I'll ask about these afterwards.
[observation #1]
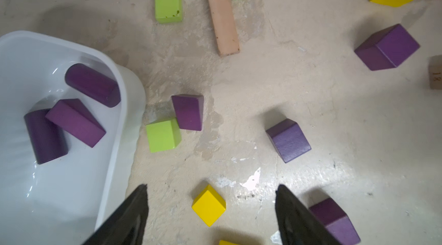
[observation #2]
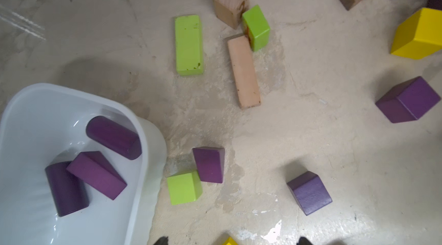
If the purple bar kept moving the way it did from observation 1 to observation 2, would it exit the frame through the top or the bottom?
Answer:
the bottom
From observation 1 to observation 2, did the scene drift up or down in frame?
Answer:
down
